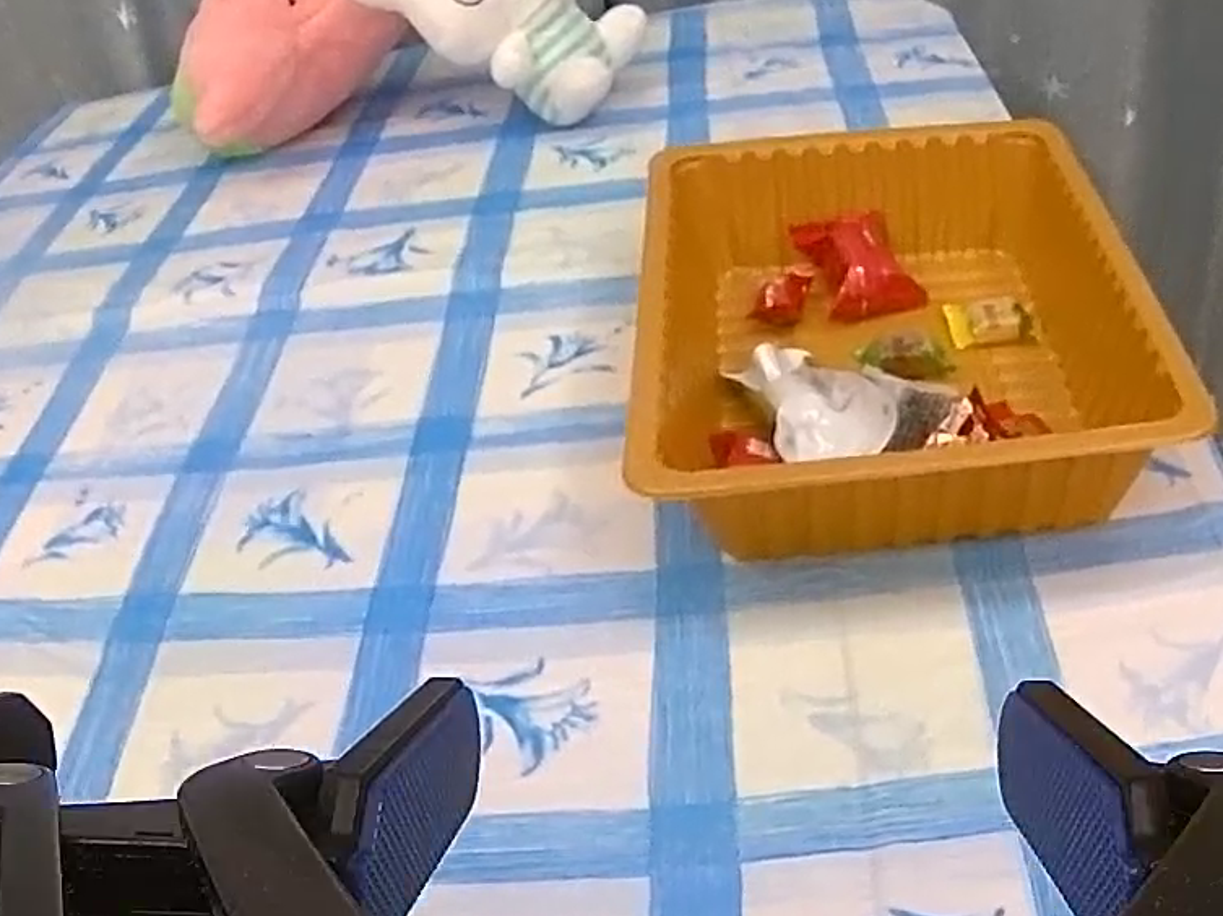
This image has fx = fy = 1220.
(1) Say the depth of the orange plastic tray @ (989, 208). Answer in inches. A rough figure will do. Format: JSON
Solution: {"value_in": 25}
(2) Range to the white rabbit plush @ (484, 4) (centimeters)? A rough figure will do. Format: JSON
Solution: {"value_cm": 75}
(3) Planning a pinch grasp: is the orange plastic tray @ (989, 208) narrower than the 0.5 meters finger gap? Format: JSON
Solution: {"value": true}
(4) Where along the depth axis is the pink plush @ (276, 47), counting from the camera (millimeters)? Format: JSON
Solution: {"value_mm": 765}
